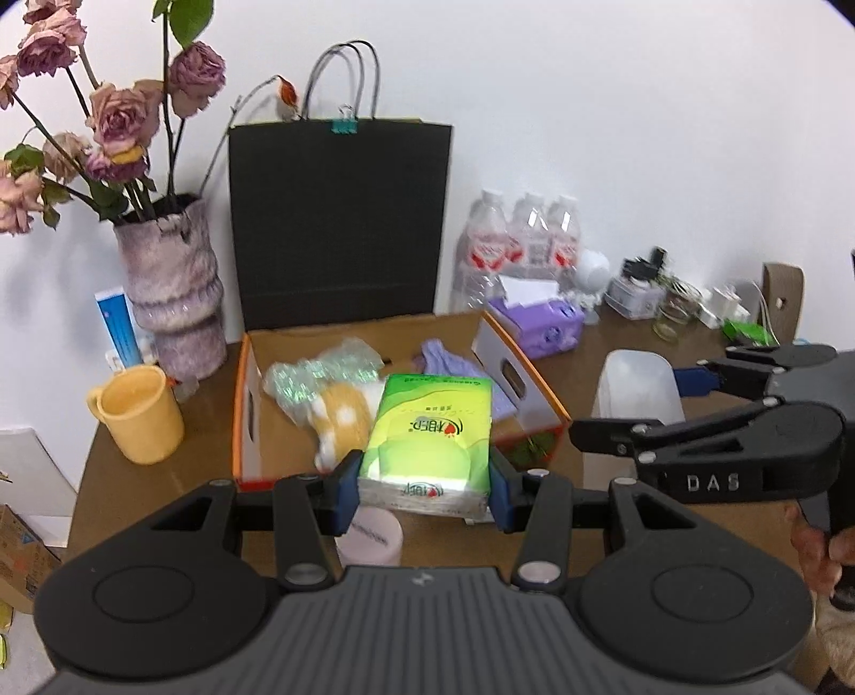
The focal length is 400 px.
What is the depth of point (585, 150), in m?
0.587
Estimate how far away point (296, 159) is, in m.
0.380
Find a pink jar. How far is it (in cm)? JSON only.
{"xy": [372, 538], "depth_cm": 29.7}
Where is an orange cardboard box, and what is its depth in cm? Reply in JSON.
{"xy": [243, 417], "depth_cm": 37.3}
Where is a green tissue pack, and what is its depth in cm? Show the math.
Position in the image: (428, 436)
Edges: (368, 441), (488, 450)
Span in the image = sqrt((488 - 368)^2 + (450 - 441)^2) = 120 px
Physical span ≈ 4.5 cm
Distance = focal length * physical span / span in the image = 400 * 4.5 / 120 = 15.0 cm
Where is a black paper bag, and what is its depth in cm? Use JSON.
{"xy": [340, 225], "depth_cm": 43.8}
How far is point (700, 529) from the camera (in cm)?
6.3
